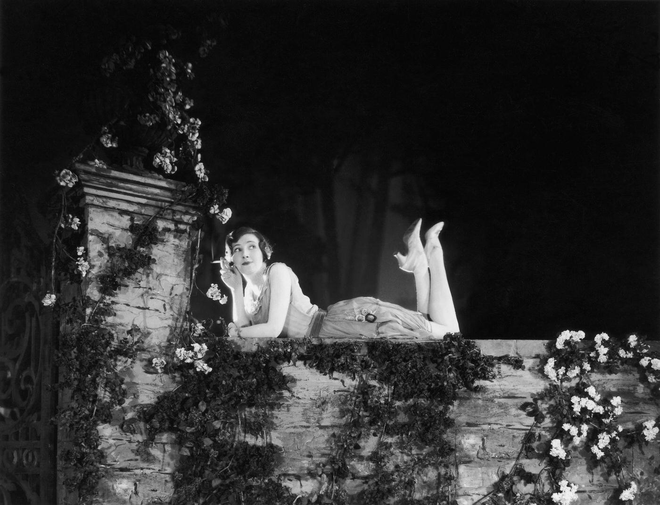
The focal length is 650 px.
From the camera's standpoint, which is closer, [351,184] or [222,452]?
[222,452]

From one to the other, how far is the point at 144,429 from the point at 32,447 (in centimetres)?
110

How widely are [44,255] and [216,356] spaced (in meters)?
1.56

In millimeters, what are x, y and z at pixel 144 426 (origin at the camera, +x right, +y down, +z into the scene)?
(-1070, 1008, 3752)

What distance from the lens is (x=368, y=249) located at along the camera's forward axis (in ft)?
17.5

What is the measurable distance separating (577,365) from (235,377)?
6.93 ft

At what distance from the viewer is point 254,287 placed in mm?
4543

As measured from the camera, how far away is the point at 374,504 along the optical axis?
3.84m

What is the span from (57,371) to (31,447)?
60 centimetres

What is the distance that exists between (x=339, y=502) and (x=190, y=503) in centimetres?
86

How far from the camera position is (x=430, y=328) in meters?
4.56

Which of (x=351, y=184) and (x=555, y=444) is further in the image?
(x=351, y=184)

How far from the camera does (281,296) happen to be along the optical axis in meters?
4.38

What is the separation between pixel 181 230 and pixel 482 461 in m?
2.33

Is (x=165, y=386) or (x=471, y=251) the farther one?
(x=471, y=251)

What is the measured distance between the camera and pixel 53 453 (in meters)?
4.23

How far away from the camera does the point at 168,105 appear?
404 centimetres

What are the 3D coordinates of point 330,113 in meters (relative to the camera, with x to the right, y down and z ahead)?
(0.00, -1.16, 5.43)

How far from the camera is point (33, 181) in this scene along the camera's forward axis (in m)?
4.73

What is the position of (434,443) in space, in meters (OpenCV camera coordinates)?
(0.63, 1.15, 3.90)

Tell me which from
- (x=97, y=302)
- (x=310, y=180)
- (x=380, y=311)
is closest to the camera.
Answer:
(x=97, y=302)

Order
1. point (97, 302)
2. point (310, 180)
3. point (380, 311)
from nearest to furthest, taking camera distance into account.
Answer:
1. point (97, 302)
2. point (380, 311)
3. point (310, 180)

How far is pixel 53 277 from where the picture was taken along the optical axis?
3.80 m
